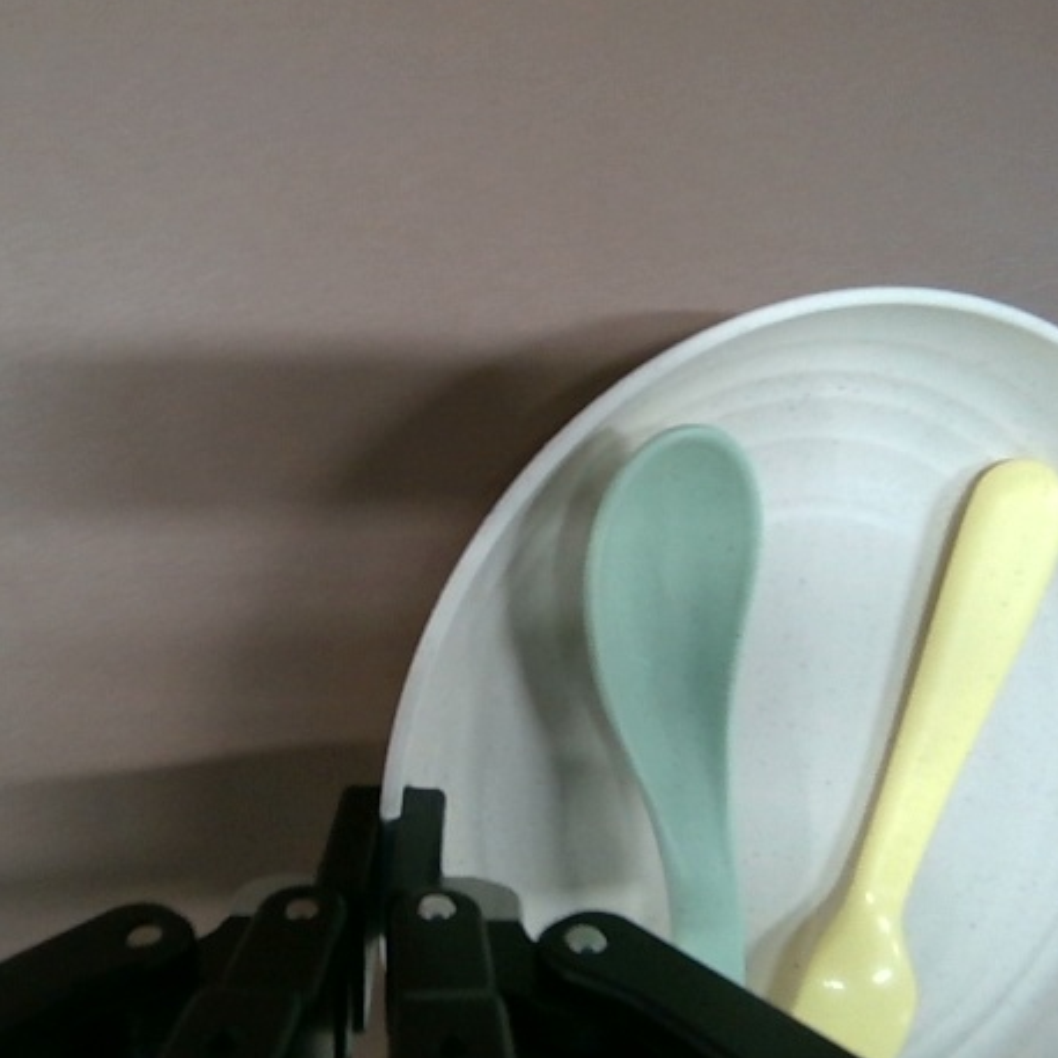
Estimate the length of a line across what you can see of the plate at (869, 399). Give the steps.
Physical size: about 14.4 cm
Opposite edges: (750, 934), (999, 305)
Size in the image = sqrt((999 - 750)^2 + (934 - 305)^2) = 676 px
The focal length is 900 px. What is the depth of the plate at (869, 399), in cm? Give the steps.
Depth = focal length * physical size / size in the image = 900 * 14.4 / 676 = 19.2 cm
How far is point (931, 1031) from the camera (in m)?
0.210
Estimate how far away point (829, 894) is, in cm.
20.4
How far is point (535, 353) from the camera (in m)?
0.178
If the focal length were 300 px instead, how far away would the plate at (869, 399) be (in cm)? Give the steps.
Depth = focal length * physical size / size in the image = 300 * 14.4 / 676 = 6.4 cm
